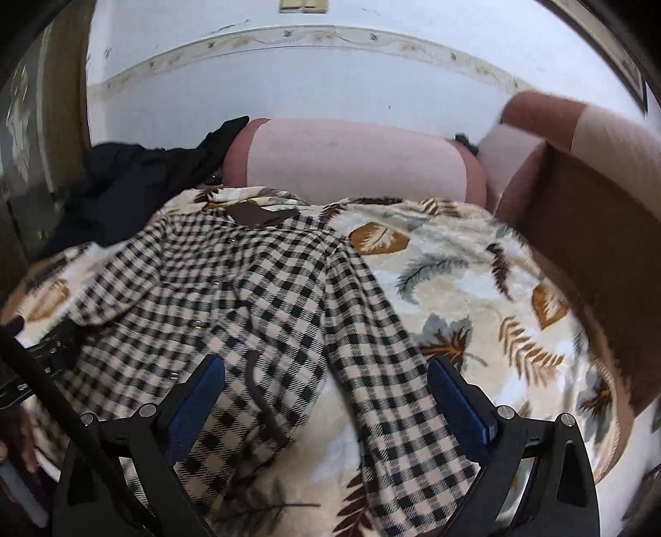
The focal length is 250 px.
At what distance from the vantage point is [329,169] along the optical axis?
63.7 cm

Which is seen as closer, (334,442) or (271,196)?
(334,442)

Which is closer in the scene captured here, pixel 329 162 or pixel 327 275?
pixel 327 275

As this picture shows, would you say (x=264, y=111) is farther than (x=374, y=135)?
Yes

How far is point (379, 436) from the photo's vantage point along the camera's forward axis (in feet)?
0.669

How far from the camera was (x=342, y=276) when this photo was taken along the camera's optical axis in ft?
1.214

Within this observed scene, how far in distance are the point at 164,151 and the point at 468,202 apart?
3.065 ft

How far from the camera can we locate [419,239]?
529 millimetres

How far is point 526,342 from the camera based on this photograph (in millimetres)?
323

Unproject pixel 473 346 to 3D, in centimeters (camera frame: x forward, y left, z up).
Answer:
(31.7, -21.4, -9.3)

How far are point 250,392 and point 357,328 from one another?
143 mm

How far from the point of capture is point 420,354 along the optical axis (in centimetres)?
29.4

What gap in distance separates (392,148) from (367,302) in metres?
0.513

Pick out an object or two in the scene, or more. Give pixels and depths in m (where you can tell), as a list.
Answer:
- armrest [587, 198]
- leaf-patterned blanket [475, 281]: 0.432 m

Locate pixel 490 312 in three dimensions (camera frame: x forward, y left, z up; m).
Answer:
(0.353, -0.268, -0.048)

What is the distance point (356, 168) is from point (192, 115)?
2.385ft

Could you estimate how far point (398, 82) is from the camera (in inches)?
26.34

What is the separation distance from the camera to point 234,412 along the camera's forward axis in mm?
214
